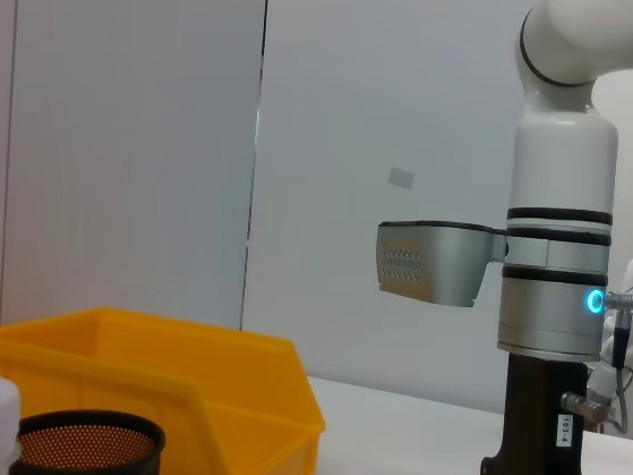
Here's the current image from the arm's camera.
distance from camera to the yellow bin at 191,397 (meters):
0.41
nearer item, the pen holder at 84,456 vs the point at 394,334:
pen holder at 84,456
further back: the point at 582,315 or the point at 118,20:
point at 118,20
